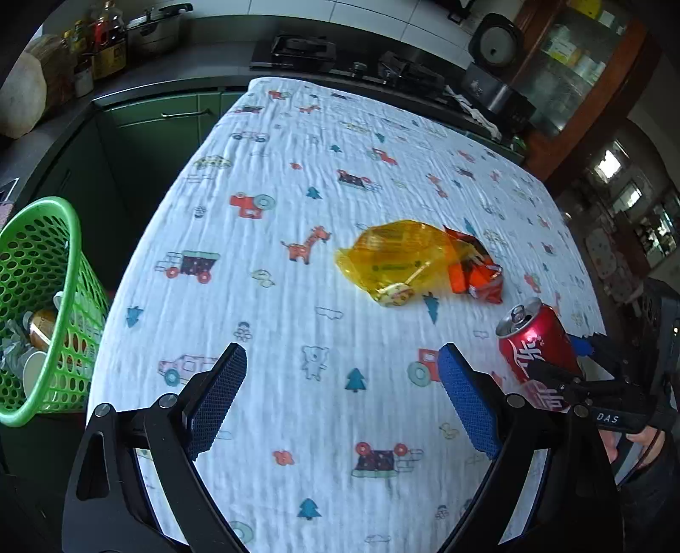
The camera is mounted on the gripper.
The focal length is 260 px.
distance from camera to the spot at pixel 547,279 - 33.0 cm
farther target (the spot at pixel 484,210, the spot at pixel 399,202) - the spot at pixel 484,210
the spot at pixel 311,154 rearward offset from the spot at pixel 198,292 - 12.1 cm
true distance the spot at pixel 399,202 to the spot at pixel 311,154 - 12.6 cm
